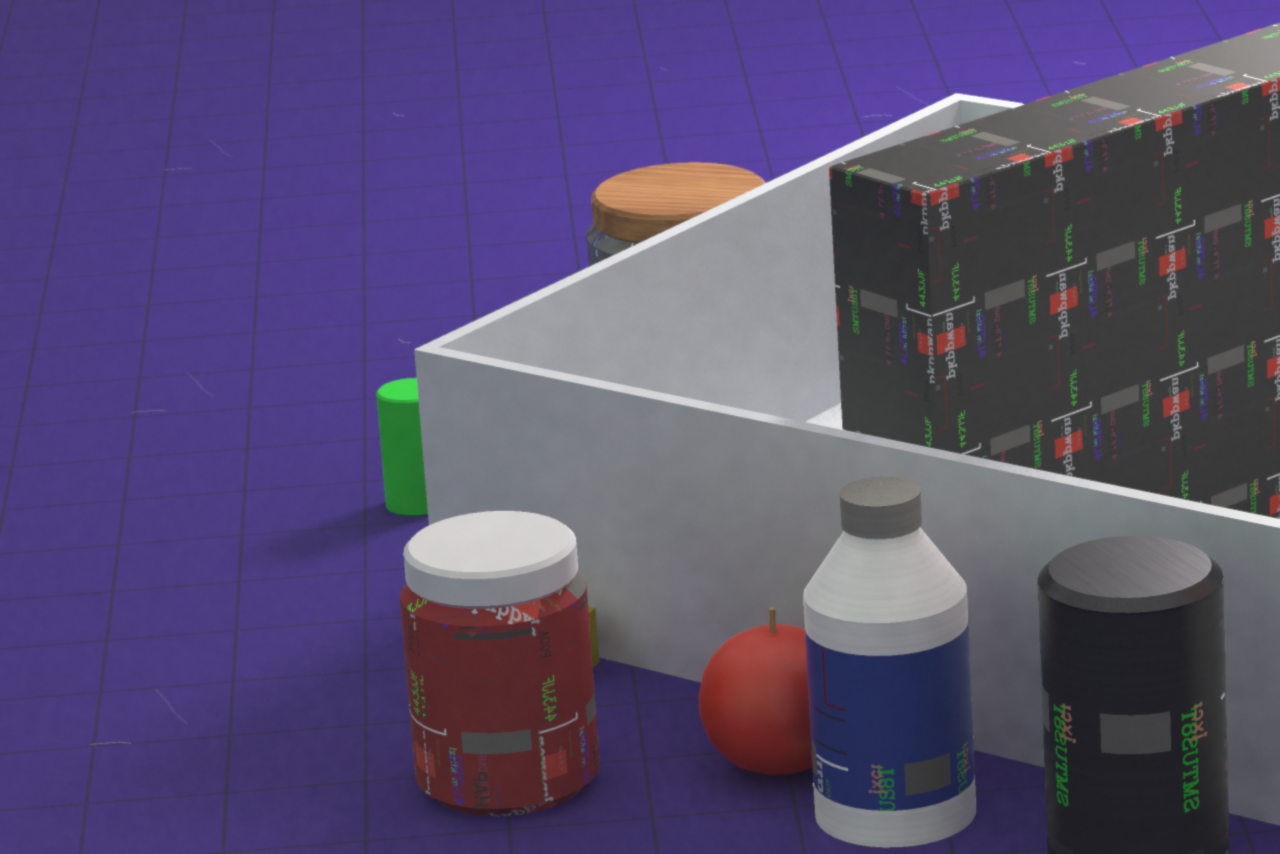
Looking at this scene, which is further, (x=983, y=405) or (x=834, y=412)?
(x=834, y=412)

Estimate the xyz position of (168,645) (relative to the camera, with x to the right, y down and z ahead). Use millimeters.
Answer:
(-198, 92, 2039)

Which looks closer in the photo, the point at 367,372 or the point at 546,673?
the point at 546,673

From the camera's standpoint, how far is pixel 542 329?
206.2cm

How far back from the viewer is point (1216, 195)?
198.4 centimetres

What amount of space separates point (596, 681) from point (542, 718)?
133 mm

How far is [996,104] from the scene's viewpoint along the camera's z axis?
2279mm

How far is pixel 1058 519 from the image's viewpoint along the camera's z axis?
182.7cm

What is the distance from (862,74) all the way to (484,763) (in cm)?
98.8

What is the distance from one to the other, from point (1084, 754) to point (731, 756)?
0.182 m

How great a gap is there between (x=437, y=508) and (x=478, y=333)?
0.075 metres

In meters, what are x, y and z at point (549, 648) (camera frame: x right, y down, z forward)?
(-0.034, 0.084, 1.836)

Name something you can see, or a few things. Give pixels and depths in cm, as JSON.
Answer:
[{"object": "bottle", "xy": [889, 676], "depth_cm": 178.8}]

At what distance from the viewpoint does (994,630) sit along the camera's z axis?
6.115ft

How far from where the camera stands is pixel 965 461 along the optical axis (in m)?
1.848

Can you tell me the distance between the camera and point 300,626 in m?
2.049

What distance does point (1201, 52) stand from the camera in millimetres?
2033

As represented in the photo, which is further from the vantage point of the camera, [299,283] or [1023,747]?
[299,283]
